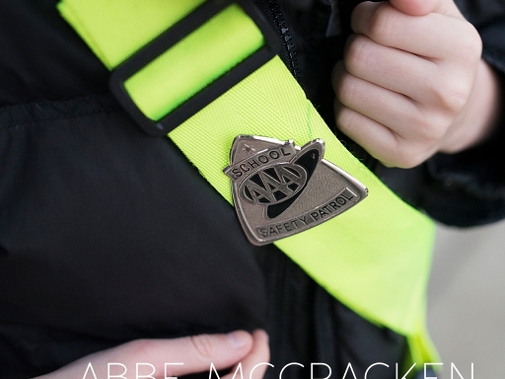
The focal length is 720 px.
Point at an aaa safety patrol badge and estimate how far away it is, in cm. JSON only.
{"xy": [286, 187], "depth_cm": 26.1}
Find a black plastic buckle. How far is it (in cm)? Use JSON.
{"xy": [206, 91], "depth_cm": 24.4}
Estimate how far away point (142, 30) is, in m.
0.232
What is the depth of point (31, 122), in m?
0.246
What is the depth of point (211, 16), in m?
0.233
